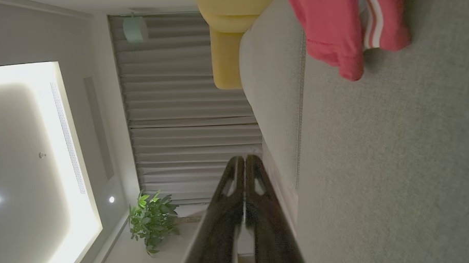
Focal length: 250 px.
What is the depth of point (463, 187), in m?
0.121
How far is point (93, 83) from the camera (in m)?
3.409
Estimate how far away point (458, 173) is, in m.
0.123
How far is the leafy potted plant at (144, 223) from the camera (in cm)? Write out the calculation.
True size ≈ 60.4 cm
Edges: (129, 225), (174, 221)
Size in pixels = sqrt((174 - 129)^2 + (225 - 221)^2) = 45 px
Depth = focal length * true size / size in pixels = 250 * 60.4 / 45 = 335.6 cm
